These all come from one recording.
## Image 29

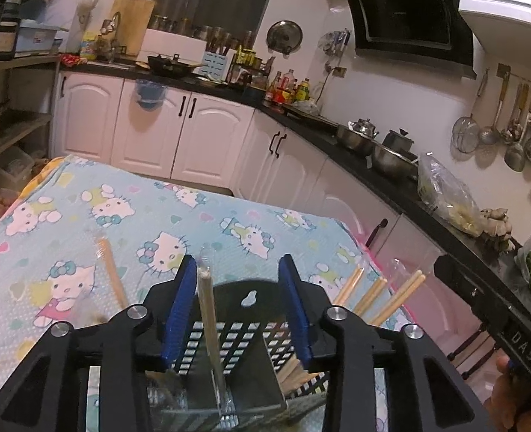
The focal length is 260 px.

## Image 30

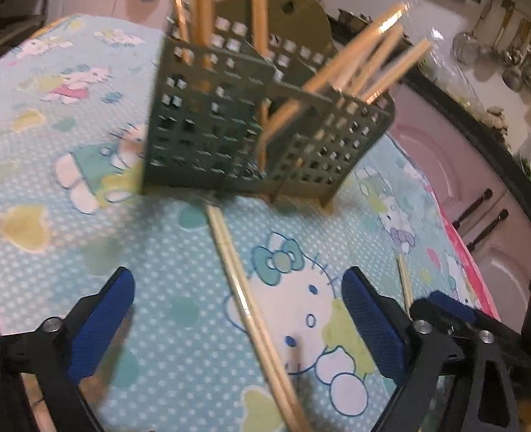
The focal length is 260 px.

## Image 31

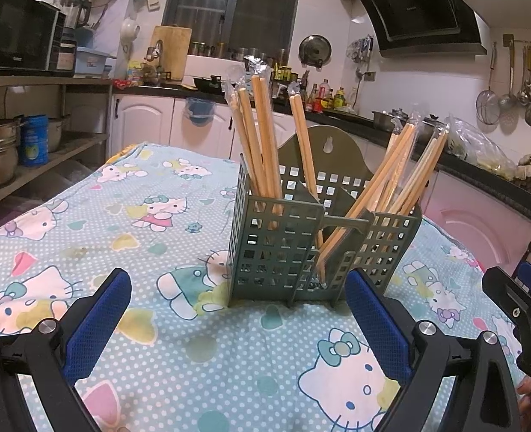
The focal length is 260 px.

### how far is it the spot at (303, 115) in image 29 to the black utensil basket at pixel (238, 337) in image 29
45.9in.

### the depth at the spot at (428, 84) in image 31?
46.4in.

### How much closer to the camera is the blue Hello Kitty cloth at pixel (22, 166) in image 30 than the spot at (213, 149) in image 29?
58.5in.

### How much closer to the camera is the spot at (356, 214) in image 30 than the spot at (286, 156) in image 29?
36.6in.

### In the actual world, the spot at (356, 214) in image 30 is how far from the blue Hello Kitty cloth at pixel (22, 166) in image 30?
12.0in.

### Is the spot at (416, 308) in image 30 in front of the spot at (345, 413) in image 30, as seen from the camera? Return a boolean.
False

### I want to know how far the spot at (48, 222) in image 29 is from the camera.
12.6in.

